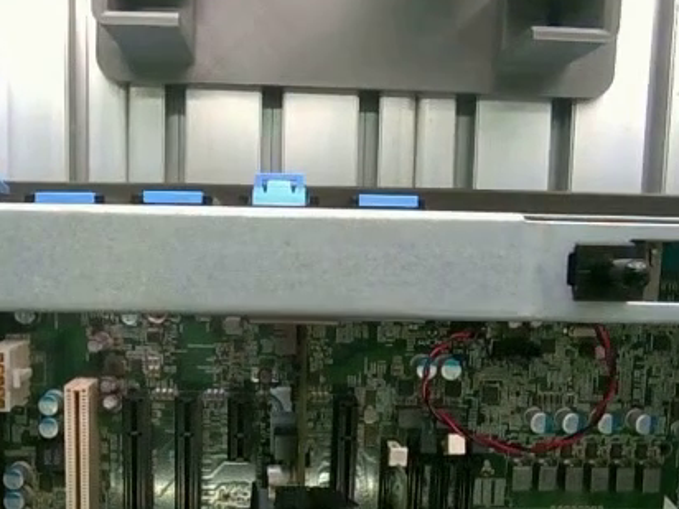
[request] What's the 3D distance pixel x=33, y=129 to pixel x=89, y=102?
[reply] 2.5 cm
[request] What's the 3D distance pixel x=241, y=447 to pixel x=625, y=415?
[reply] 15.3 cm
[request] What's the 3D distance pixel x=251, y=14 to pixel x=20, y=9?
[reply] 9.3 cm
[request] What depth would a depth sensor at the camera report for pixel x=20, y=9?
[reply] 25.6 cm
